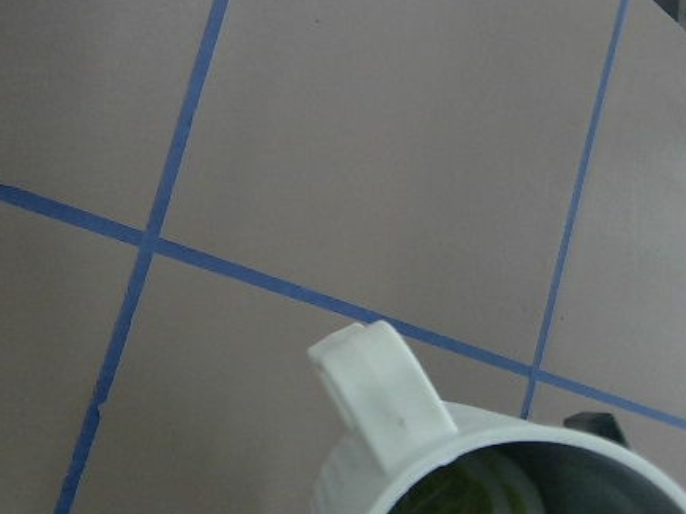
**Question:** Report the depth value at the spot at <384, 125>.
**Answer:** 554 millimetres.

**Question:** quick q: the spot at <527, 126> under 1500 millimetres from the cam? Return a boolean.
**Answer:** True

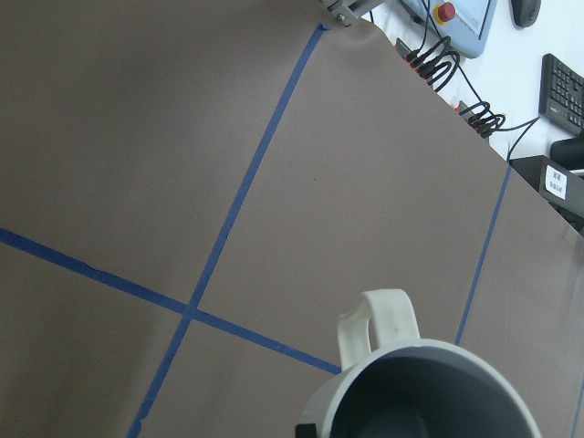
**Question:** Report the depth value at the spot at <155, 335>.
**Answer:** 387 millimetres.

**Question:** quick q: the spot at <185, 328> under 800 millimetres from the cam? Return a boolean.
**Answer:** True

